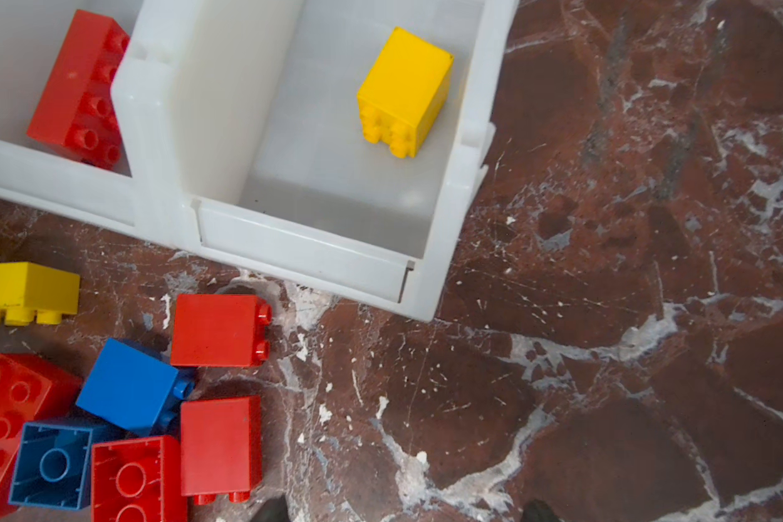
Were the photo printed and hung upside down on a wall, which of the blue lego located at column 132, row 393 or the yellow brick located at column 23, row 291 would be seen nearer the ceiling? The blue lego
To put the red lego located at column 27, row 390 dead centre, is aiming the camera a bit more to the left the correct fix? Yes
